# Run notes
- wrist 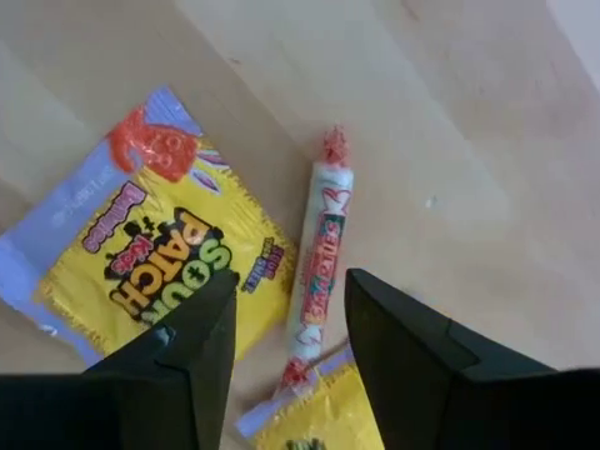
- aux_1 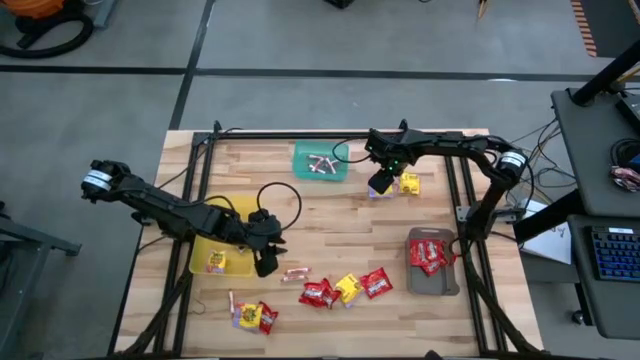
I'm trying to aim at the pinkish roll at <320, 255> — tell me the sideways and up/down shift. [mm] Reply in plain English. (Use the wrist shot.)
Just 8 millimetres right and 1 millimetre up.
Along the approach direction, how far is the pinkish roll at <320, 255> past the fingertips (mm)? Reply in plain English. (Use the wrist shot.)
22 millimetres.
